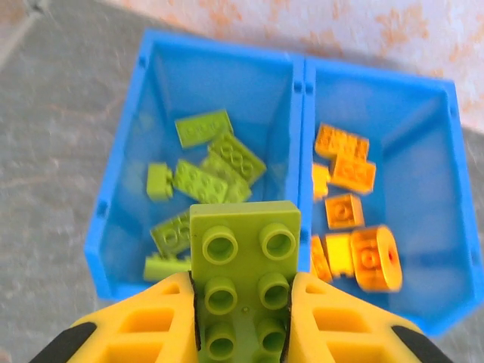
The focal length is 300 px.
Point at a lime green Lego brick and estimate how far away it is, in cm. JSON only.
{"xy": [195, 130], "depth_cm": 35.0}
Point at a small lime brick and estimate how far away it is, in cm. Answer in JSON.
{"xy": [160, 174], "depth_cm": 31.1}
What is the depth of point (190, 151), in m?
0.35
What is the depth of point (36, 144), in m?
0.34
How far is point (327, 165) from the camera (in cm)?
36.2
